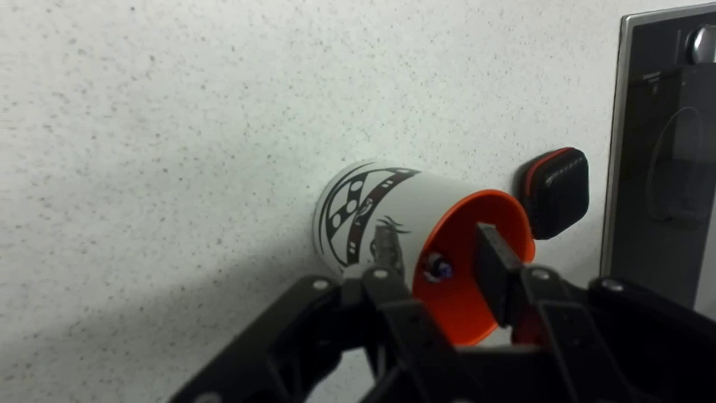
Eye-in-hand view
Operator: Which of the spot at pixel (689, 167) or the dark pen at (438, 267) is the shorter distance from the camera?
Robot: the dark pen at (438, 267)
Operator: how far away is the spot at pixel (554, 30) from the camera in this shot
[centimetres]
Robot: The depth is 33.5 centimetres.
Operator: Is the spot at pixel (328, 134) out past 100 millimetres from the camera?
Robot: yes
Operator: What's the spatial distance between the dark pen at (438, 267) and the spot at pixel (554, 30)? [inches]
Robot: 9.1 inches or so.
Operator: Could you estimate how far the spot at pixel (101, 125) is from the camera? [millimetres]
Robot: I'd estimate 180 millimetres.
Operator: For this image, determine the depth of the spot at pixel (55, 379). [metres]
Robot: That's 0.193 metres.
